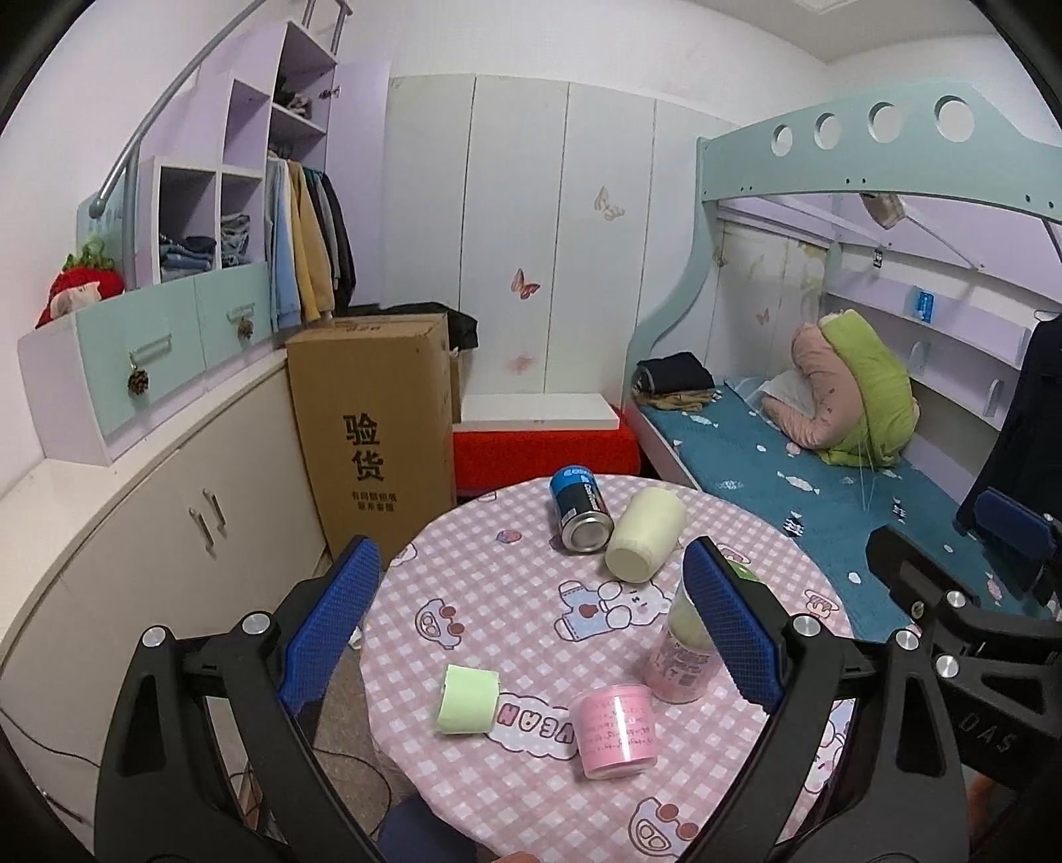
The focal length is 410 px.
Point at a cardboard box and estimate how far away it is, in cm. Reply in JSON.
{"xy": [370, 382], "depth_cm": 102.5}
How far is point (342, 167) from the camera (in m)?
1.26
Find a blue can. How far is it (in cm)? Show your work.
Location: (584, 516)
Edge pixels: (557, 514), (604, 504)
Apparent size = √((604 − 557)² + (514 − 504)²) = 48 px
Physical size ≈ 5.8 cm
Distance from the camera = focal length × physical size ÷ apparent size = 410 × 5.8 ÷ 48 = 49.5 cm
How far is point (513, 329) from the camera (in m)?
1.72
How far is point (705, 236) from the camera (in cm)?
157.5
